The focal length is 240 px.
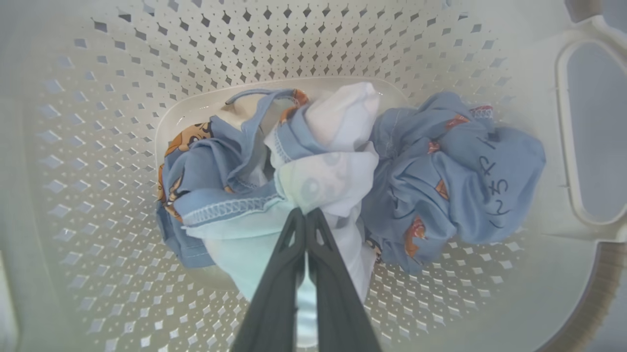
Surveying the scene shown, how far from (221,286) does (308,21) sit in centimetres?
19.4

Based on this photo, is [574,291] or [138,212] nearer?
[574,291]

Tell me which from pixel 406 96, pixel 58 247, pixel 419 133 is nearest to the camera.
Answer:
pixel 58 247

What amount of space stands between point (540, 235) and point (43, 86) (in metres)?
0.261

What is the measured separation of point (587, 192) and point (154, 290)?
0.255 meters

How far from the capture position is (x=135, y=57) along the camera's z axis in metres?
0.120

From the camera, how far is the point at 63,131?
0.368 ft

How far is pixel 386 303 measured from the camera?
18.1cm

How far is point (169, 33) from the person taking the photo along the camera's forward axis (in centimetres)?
11.6

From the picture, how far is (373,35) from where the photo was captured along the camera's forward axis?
14.6cm

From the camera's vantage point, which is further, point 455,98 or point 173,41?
point 455,98

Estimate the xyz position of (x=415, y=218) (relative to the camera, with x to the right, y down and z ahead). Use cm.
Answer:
(5.6, 2.6, 13.3)

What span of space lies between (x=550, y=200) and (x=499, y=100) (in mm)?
63

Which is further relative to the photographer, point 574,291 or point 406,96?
point 406,96

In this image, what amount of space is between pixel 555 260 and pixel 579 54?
106mm

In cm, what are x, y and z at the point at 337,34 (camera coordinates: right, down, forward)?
(1.5, -8.1, 14.4)

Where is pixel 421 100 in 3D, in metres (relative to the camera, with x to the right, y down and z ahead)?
(0.083, -0.054, 0.185)

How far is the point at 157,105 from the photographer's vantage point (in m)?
0.154

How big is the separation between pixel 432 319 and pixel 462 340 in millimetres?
20

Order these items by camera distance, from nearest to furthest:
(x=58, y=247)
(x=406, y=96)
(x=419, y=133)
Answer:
(x=58, y=247) → (x=419, y=133) → (x=406, y=96)

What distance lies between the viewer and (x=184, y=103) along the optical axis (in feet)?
0.549

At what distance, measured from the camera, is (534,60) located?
121 millimetres

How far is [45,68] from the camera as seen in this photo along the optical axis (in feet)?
0.314
